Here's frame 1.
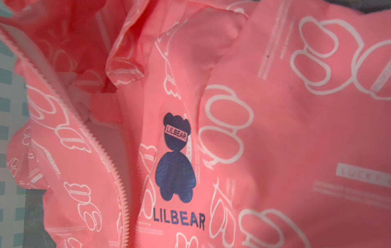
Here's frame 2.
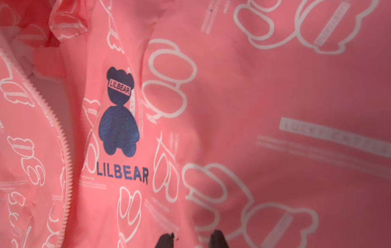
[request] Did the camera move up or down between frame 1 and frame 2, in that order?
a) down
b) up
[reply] a
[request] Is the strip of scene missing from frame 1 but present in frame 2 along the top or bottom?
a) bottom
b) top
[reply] a
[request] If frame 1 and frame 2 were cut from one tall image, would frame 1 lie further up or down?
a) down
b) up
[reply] b
